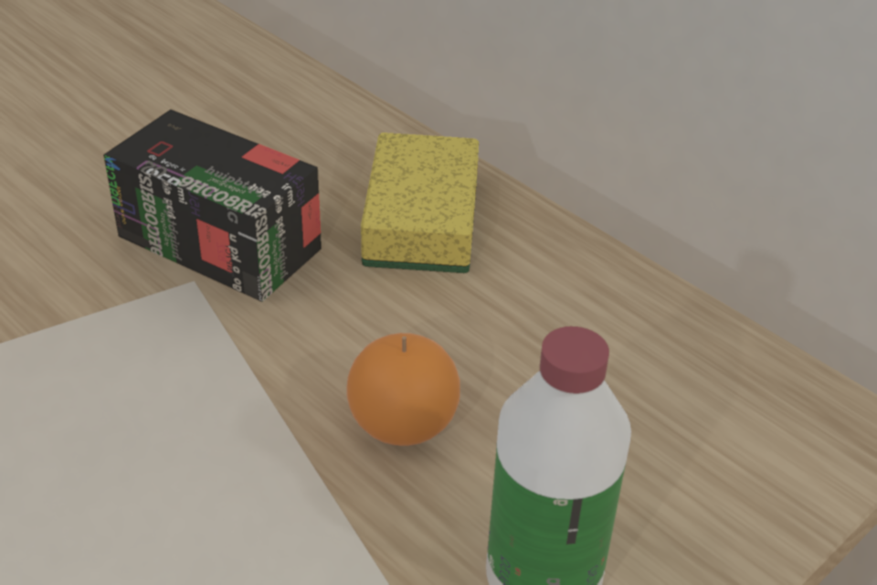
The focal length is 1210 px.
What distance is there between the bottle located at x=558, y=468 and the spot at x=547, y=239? 13.1 in.
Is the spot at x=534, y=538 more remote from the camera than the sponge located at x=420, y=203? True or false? False.
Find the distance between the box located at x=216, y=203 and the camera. 30.1 in.
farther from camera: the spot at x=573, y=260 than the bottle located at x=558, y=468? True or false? True.
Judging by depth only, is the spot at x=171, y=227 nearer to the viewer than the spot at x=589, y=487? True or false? False.
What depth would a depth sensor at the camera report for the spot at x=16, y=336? 30.2 in.
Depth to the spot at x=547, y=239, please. 33.7 in.
